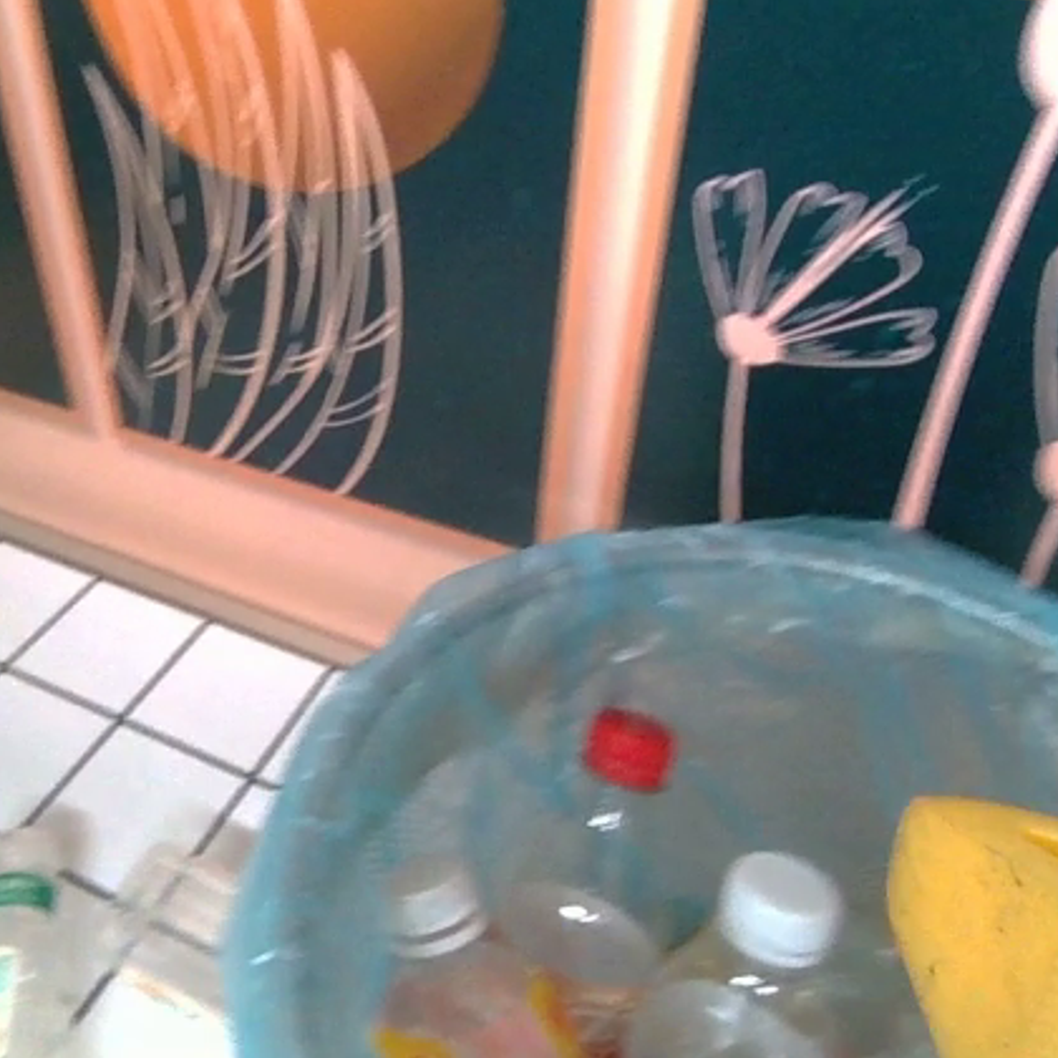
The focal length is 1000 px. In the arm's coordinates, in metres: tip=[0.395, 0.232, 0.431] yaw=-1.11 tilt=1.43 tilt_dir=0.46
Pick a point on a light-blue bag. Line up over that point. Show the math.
Light-blue bag: at (336, 736)
Where the gripper would land: below the image
Gap right in the image: about -0.017 m
Gap up in the image: about 0.126 m
Image right, in the arm's axes = (cos(yaw), sin(yaw)) = (cos(-1.11), sin(-1.11)) = (0.445, -0.896)
Image up, in the arm's axes = (-sin(yaw), cos(yaw)) = (0.896, 0.445)
Move = gap right * image right + gap up * image up = -0.017 * (0.445, -0.896) + 0.126 * (0.896, 0.445) = (0.105, 0.071) m
New position = tip + move = (0.395, 0.232) + (0.105, 0.071) = (0.500, 0.303) m
Length of the move = sqrt(0.105^2 + 0.071^2) = 0.127 m
Lined up before moving (within 0.02 m)? 0.127 >= 0.02, so no
